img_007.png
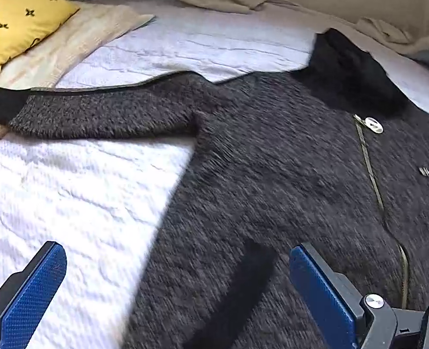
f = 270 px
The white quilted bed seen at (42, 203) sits 10 inches from the camera.
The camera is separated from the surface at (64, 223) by 9 inches.
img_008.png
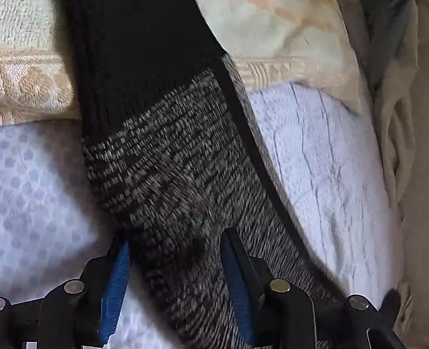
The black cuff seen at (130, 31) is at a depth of 4 inches.
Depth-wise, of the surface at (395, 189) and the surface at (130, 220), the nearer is the surface at (130, 220).
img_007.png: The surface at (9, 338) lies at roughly 2 inches from the camera.
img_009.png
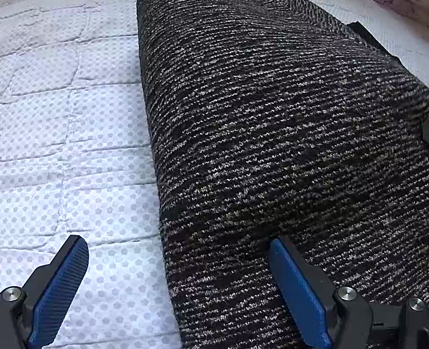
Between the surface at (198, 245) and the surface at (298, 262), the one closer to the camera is the surface at (298, 262).
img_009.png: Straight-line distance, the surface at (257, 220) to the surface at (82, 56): 8 inches.
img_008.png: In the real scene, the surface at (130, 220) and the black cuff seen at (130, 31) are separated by 3 inches, point to point.
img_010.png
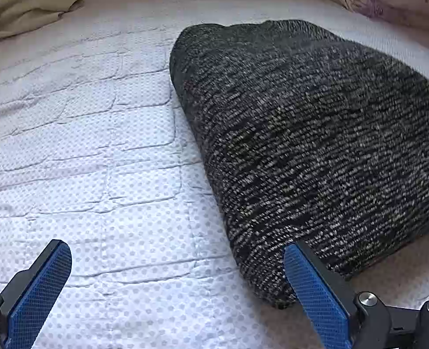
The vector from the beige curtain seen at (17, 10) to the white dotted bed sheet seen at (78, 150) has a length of 24 inches.
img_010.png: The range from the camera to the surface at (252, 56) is 9 inches.
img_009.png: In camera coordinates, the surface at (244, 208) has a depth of 5 inches.
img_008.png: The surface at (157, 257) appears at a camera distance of 4 inches.
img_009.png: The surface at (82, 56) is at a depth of 8 inches.
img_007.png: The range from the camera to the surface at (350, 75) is 17 inches.
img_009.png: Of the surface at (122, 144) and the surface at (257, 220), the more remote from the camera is the surface at (122, 144).
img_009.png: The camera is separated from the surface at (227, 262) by 5 inches.
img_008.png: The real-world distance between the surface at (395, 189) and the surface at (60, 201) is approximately 30 inches.
